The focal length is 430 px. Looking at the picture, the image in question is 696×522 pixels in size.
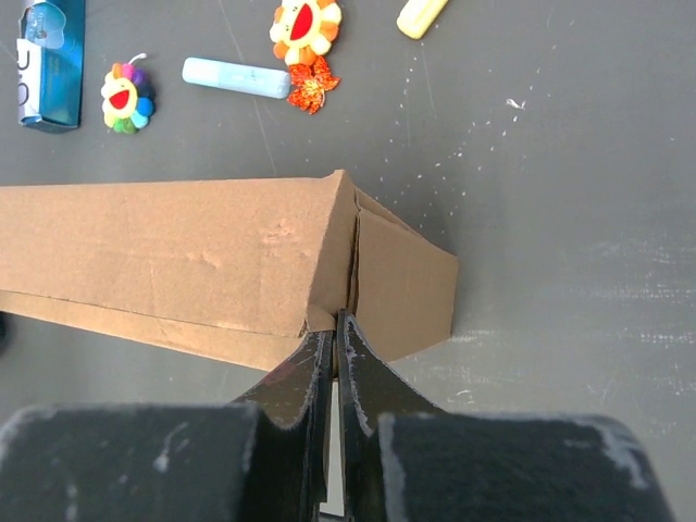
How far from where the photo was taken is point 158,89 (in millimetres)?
447

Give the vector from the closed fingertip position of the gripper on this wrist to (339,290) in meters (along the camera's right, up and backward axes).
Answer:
(0.001, 0.011, 0.003)

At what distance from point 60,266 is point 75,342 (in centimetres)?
37.8

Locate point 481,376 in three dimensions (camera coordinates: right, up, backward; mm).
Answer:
(95, -80, -303)

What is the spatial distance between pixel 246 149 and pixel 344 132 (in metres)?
0.101

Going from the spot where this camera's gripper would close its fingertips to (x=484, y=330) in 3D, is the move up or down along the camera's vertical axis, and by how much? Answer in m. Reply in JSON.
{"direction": "down", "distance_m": 0.026}

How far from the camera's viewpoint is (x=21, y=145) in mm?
554

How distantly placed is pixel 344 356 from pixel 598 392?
24.1cm

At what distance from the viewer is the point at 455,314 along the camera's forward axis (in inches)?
12.26

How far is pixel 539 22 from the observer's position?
0.290 metres

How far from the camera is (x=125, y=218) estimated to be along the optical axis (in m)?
0.180

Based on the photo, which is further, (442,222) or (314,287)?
(442,222)

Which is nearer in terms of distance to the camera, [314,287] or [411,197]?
[314,287]

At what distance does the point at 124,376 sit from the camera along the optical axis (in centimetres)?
46.1

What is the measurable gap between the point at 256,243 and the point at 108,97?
16.48 inches

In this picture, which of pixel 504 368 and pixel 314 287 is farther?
pixel 504 368

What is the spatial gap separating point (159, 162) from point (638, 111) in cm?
42.0

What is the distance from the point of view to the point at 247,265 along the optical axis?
143 millimetres

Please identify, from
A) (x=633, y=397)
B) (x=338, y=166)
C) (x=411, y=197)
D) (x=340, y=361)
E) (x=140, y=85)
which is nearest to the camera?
(x=340, y=361)

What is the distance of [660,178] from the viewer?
26.0 cm

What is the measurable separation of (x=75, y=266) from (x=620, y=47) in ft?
1.101

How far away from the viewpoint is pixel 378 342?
18.3 centimetres

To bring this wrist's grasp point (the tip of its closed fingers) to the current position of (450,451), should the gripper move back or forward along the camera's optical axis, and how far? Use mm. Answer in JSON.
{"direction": "back", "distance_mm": 118}

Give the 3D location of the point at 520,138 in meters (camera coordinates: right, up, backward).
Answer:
(0.120, 0.088, -0.294)

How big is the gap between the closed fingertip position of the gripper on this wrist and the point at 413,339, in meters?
0.095

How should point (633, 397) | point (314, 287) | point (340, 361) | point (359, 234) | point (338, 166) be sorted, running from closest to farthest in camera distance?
point (340, 361) → point (314, 287) → point (359, 234) → point (633, 397) → point (338, 166)

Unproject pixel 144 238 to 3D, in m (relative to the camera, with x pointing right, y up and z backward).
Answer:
(-0.082, 0.010, -0.170)
